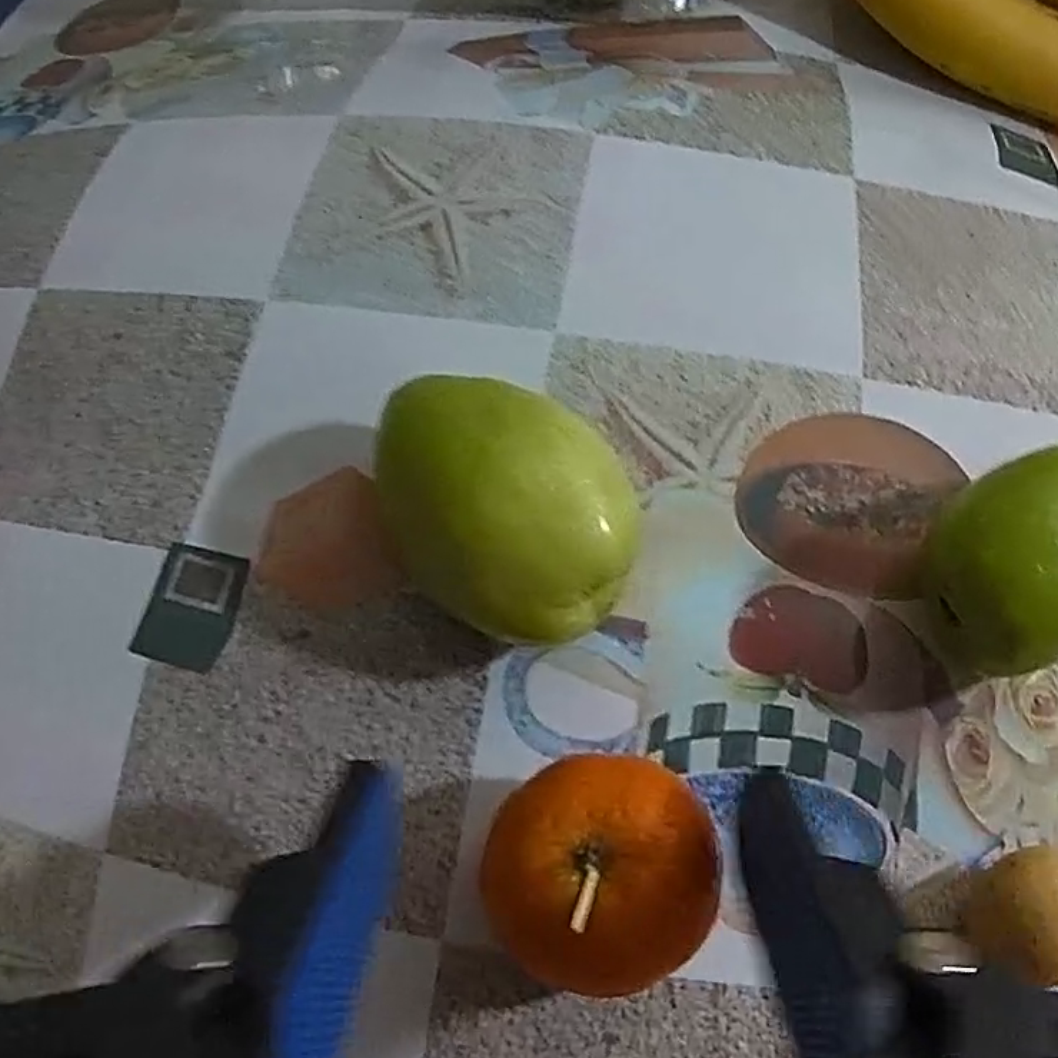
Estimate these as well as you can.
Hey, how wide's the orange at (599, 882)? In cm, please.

3.4 centimeters

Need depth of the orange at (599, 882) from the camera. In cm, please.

11.3 centimeters

